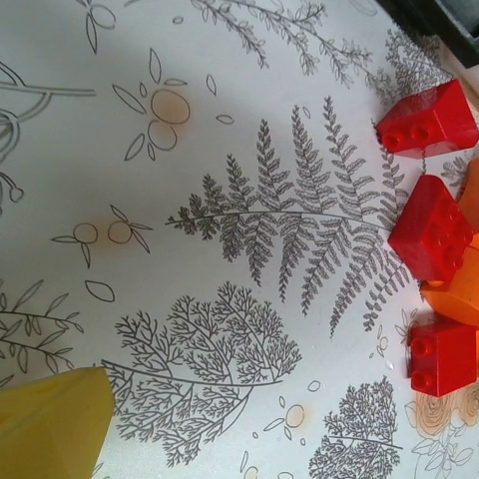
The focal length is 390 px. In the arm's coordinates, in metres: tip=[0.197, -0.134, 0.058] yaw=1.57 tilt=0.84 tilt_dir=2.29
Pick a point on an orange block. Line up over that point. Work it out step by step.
Orange block: pixel (475, 298)
Spot straight below the gripper: (210, 350)
Gap right in the picture ~ 0.129 m
Gap up in the picture ~ 0.009 m
Picture right, in the arm's axes = (cos(yaw), sin(yaw)) = (cos(1.57), sin(1.57)) = (0.001, 1.000)
Picture up, in the arm's axes = (-sin(yaw), cos(yaw)) = (-1.000, 0.001)
Move = gap right * picture right + gap up * picture up = 0.129 * (0.001, 1.000) + 0.009 * (-1.000, 0.001) = (-0.009, 0.129) m
Goal = tip + move = (0.197, -0.134) + (-0.009, 0.129) = (0.188, -0.005) m
Distance to move = sqrt((-0.009)**2 + 0.129**2) = 0.129 m
Lined up before the move (within 0.02 m)? 0.129 >= 0.02, so no
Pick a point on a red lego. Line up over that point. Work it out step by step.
Red lego: pixel (430, 237)
Spot straight below the gripper: (210, 350)
Gap right in the picture ~ 0.100 m
Gap up in the picture ~ 0.039 m
Picture right, in the arm's axes = (cos(yaw), sin(yaw)) = (cos(1.57), sin(1.57)) = (0.001, 1.000)
Picture up, in the arm's axes = (-sin(yaw), cos(yaw)) = (-1.000, 0.001)
Move = gap right * picture right + gap up * picture up = 0.100 * (0.001, 1.000) + 0.039 * (-1.000, 0.001) = (-0.039, 0.100) m
Goal = tip + move = (0.197, -0.134) + (-0.039, 0.100) = (0.158, -0.034) m
Distance to move = sqrt((-0.039)**2 + 0.100**2) = 0.107 m
Lined up before the move (within 0.02 m)? 0.107 >= 0.02, so no
